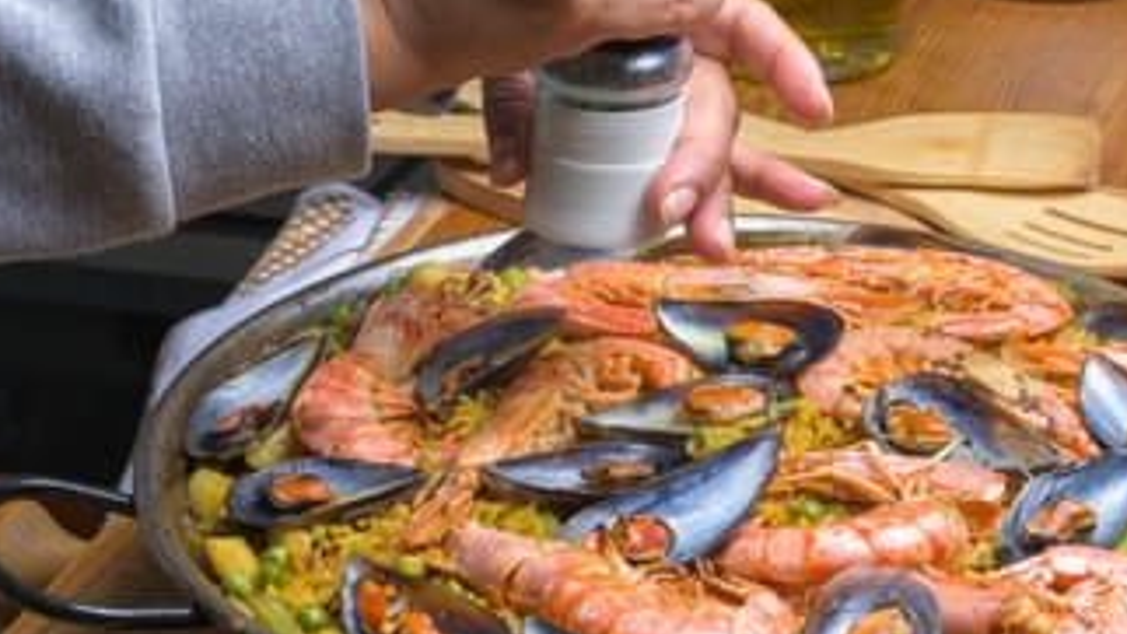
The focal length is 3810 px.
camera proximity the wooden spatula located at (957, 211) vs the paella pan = the paella pan
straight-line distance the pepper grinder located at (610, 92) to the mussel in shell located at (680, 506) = 5.2 inches
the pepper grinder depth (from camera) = 47.2 inches
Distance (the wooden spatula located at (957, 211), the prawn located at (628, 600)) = 18.0 inches
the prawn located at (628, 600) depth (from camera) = 44.4 inches
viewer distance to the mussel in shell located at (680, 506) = 46.2 inches
